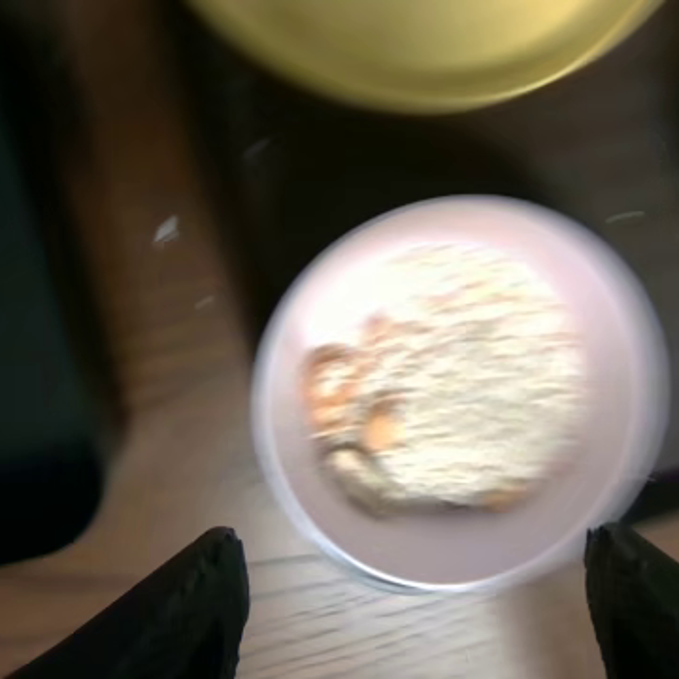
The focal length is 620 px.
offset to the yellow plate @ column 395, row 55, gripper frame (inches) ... 0.2 to the left; 2.7 up; 6.2 forward
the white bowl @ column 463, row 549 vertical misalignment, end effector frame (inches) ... 3.3 down
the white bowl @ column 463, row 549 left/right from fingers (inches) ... 0.7 to the right
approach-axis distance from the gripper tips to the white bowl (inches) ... 3.3
